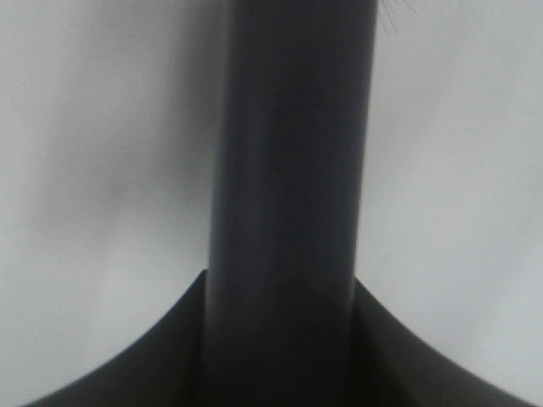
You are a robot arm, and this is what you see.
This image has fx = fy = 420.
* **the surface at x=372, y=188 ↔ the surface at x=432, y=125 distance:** 47 mm
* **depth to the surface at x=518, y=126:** 253 mm
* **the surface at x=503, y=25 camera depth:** 226 mm
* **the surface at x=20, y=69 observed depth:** 156 mm
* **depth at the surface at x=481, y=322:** 301 mm
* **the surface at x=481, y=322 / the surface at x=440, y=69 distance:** 185 mm
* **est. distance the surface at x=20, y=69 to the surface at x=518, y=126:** 256 mm
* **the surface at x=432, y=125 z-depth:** 230 mm
